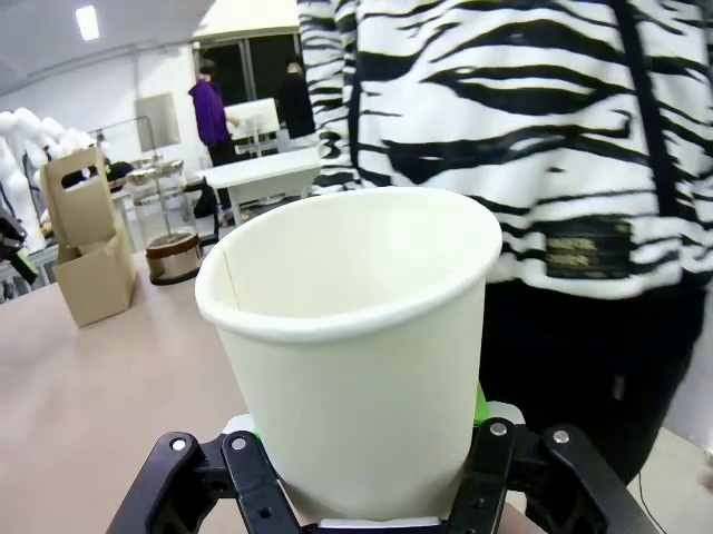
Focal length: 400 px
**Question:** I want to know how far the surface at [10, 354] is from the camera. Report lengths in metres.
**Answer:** about 0.40 m

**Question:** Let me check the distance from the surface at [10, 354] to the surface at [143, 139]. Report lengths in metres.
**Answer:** about 5.98 m

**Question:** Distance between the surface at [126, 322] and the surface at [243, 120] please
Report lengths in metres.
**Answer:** about 4.37 m

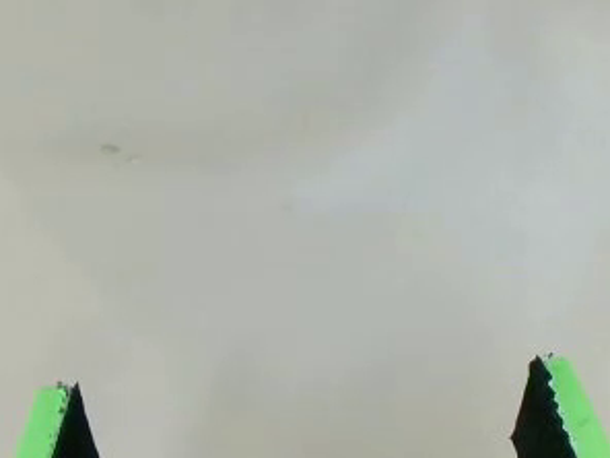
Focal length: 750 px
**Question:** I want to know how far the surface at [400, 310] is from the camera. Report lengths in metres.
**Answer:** about 0.33 m

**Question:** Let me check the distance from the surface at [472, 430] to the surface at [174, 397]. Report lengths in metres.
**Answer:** about 0.14 m

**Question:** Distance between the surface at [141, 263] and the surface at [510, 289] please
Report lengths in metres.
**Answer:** about 0.17 m

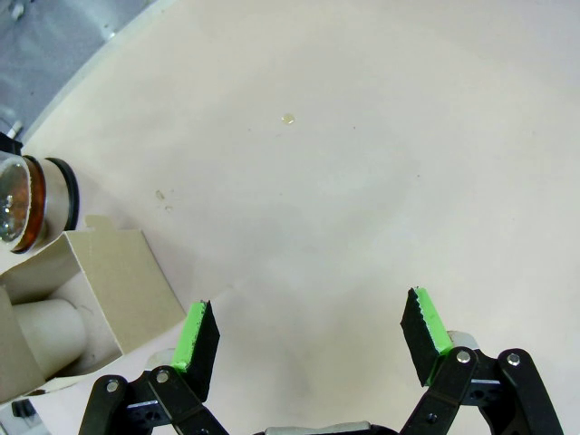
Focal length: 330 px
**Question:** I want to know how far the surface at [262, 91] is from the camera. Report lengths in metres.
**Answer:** about 0.25 m

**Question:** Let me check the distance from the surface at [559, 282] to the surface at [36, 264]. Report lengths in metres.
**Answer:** about 0.41 m

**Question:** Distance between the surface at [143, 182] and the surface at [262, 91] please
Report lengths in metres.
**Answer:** about 0.12 m

